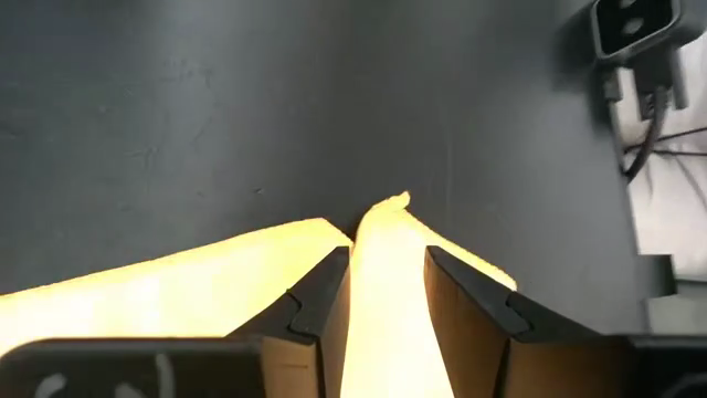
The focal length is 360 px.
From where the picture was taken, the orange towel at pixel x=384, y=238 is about 17 cm away.
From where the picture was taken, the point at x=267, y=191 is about 17 cm away.
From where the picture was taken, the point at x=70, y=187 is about 14 cm away.
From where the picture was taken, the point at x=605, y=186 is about 23 cm away.
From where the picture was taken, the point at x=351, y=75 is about 19 cm away.
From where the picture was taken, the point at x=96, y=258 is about 14 cm away.
